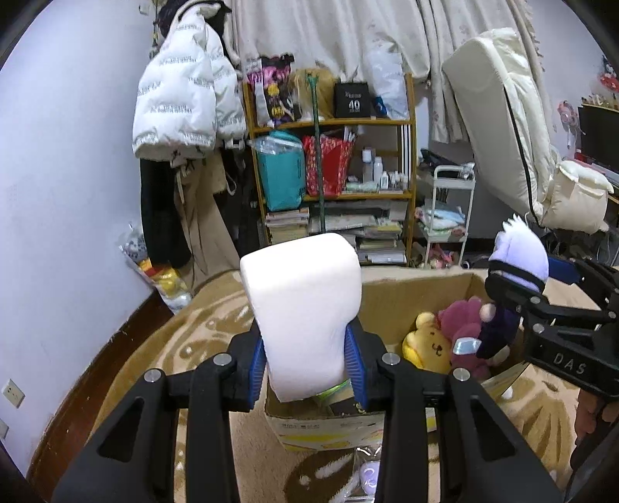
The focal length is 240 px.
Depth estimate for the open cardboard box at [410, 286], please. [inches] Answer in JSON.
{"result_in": 10.0}
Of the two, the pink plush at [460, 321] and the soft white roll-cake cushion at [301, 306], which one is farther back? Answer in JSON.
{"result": "pink plush"}
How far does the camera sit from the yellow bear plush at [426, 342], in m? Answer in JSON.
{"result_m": 0.241}
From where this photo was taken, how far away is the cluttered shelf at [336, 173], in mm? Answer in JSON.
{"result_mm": 959}
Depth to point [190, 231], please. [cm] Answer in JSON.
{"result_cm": 95.5}
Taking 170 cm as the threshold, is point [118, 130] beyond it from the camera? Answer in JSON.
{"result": false}
